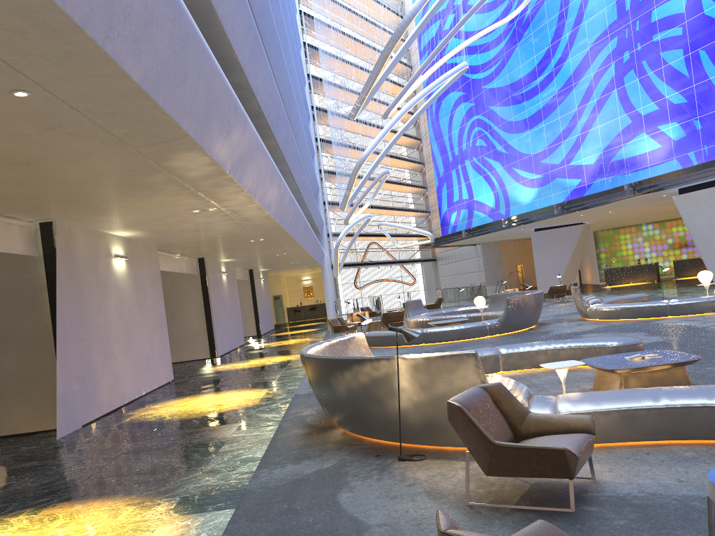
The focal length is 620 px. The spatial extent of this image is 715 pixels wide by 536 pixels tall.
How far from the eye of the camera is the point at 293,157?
20694 mm

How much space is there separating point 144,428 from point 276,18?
1686 centimetres

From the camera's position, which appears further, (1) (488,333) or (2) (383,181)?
(2) (383,181)

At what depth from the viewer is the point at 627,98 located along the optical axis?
27919mm

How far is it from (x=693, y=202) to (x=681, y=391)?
2300 centimetres

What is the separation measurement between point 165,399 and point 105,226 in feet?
11.7

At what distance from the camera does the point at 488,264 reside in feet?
170

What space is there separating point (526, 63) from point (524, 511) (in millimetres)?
34493

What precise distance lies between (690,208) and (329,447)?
23898 mm

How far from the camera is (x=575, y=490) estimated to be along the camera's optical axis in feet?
14.9

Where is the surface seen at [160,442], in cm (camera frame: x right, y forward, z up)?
(-262, 822, -203)

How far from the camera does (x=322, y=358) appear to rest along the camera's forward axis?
22.4 feet

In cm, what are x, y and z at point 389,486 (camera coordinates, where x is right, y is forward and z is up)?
(27, 517, -165)

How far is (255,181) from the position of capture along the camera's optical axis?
408 inches

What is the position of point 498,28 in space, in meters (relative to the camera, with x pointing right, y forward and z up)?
(8.40, 36.77, 15.51)

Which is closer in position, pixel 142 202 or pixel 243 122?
pixel 243 122

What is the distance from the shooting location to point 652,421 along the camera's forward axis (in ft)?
17.5

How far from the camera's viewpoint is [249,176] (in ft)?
31.9

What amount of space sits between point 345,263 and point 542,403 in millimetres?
45862

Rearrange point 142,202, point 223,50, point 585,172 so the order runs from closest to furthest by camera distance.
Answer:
point 142,202 → point 223,50 → point 585,172

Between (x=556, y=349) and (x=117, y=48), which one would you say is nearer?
(x=117, y=48)

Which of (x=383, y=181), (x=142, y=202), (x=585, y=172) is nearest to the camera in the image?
(x=142, y=202)

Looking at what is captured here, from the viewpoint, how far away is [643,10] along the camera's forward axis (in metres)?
26.5
